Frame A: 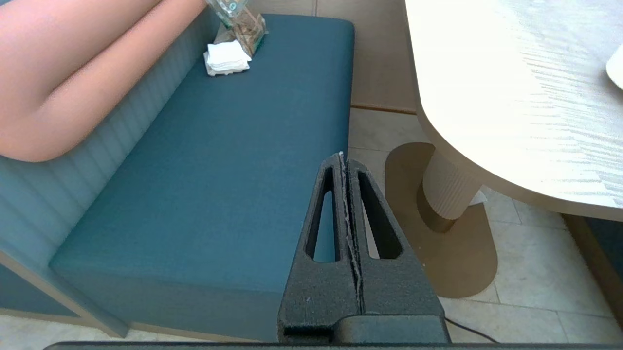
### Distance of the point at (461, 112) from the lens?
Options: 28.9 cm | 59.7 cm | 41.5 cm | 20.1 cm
41.5 cm

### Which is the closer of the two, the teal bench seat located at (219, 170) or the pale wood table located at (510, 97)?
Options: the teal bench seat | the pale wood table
the pale wood table

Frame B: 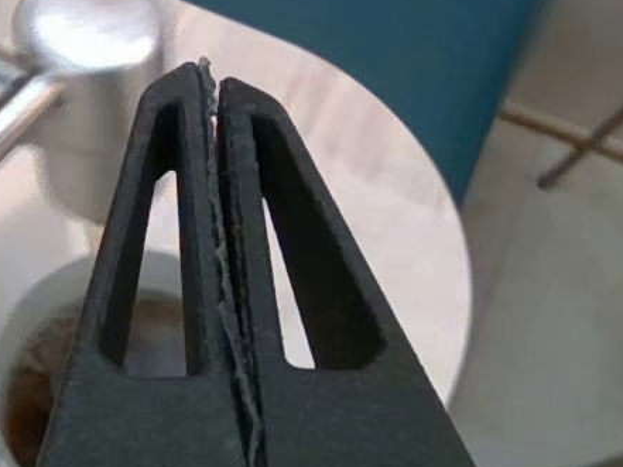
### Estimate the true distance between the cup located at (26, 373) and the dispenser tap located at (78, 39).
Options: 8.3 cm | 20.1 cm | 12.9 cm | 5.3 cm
12.9 cm

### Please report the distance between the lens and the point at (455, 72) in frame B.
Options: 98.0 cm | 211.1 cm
98.0 cm

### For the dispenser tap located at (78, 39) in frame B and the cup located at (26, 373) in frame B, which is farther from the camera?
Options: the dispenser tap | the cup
the cup

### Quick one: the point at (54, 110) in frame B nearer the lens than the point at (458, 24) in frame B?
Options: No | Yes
Yes

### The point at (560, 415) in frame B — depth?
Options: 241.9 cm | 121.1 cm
121.1 cm

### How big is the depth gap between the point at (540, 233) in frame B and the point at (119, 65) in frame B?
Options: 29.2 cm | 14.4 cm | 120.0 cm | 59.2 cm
120.0 cm

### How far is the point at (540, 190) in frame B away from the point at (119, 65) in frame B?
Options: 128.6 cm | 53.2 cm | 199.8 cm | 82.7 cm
128.6 cm

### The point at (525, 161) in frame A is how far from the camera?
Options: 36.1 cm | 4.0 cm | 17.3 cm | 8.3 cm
36.1 cm

